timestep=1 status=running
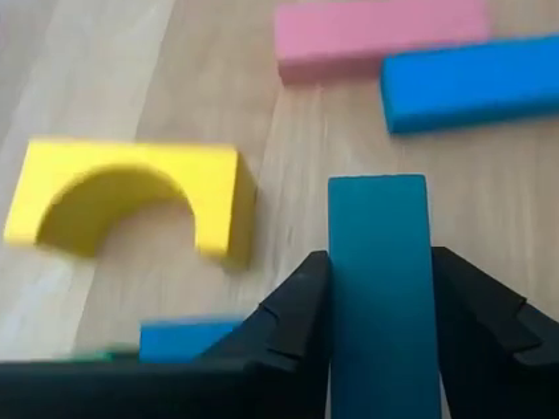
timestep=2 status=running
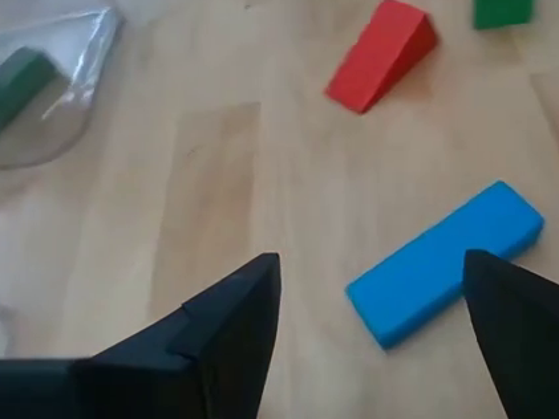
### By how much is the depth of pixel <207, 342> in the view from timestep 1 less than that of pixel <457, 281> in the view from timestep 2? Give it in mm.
38 millimetres

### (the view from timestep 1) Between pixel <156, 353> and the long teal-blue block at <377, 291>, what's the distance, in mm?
57 millimetres

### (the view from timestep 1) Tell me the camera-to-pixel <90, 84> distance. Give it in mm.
170 millimetres

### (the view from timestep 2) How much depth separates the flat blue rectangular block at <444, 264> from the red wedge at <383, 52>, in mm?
61 millimetres

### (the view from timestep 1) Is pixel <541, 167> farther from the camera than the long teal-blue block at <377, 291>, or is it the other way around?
Pixel <541, 167>

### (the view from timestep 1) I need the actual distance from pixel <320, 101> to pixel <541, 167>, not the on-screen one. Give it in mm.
81 millimetres

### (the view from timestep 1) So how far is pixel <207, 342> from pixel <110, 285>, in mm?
52 millimetres

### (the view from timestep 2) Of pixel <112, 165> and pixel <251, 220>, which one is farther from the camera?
Pixel <112, 165>

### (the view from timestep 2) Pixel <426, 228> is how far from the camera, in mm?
175 millimetres

